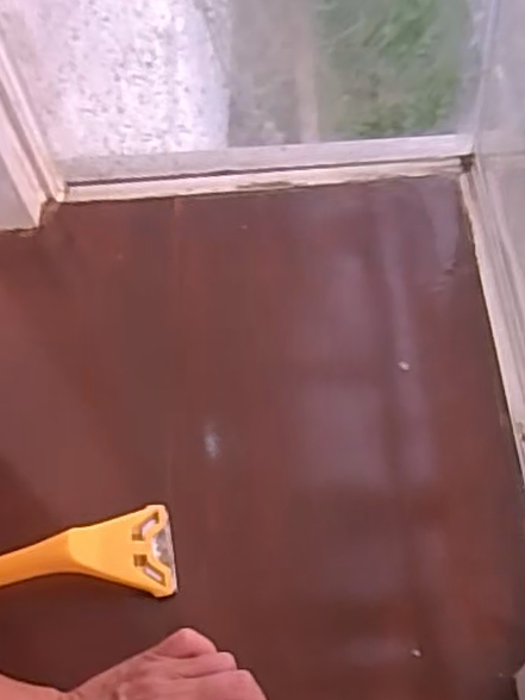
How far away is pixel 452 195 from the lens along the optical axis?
653 mm

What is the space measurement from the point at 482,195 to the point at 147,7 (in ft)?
0.949

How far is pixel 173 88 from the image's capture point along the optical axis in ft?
2.082

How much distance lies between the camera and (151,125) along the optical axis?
2.160 feet

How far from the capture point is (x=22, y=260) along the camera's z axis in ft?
2.180

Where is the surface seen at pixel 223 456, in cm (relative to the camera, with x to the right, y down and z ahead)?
(-2.8, 8.4, 58.6)

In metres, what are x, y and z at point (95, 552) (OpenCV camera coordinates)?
(-0.100, 0.125, 0.464)

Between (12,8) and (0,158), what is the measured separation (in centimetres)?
10.0

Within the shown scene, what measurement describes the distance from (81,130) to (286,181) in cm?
16.8

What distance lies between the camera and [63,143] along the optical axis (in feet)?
2.220

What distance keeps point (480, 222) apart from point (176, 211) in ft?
0.832

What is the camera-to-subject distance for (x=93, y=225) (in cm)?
68.0

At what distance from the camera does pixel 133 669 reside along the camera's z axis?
41.1 cm

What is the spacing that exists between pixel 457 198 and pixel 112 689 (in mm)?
467

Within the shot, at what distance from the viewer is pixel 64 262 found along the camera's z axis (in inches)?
26.14

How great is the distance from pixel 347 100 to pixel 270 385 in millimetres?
238

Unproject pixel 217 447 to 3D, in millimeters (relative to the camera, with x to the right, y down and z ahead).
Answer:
(-33, 77, 588)

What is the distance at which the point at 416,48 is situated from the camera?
608mm
